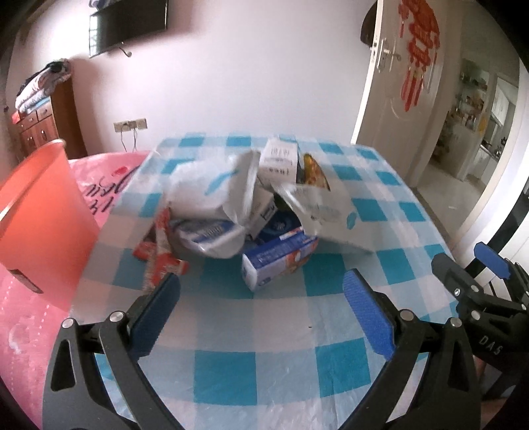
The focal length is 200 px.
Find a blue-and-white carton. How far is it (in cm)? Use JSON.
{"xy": [278, 263], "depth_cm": 17.5}
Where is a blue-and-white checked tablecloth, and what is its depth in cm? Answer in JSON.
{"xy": [251, 314], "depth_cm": 18.5}
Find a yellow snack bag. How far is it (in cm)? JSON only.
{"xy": [312, 172], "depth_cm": 28.7}
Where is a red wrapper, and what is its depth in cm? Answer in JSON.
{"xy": [159, 255], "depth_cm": 16.8}
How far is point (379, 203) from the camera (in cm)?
33.2
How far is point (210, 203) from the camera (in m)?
0.213
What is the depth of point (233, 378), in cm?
13.8
